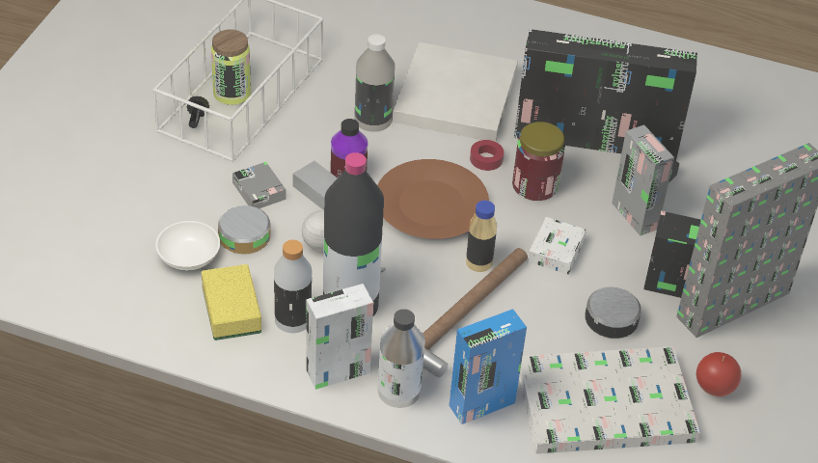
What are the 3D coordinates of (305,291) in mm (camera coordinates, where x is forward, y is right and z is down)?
(2410, -157, 91)

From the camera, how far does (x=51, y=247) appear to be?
2569mm

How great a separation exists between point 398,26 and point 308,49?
0.780 ft

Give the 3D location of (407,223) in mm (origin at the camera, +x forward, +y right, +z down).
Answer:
(2632, -2, -14)

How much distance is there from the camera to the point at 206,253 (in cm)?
256.9

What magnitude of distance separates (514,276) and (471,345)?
360 mm

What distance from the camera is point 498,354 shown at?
7.471 ft

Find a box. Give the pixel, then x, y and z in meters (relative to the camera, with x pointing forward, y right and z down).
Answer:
(671, 254), at (2.496, 0.412, 0.036)

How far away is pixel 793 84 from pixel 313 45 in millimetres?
894

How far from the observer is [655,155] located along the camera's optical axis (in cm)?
254.7

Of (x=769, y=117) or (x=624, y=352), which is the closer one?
(x=624, y=352)

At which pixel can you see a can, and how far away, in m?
(244, 230), 2.568 m

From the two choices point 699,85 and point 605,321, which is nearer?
point 605,321

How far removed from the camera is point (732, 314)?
8.252 ft

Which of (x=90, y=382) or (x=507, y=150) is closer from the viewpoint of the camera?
(x=507, y=150)

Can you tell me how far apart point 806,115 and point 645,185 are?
47.7cm

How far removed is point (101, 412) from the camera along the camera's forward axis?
11.550ft

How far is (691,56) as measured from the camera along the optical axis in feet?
8.765

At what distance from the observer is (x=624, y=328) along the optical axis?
2471 mm
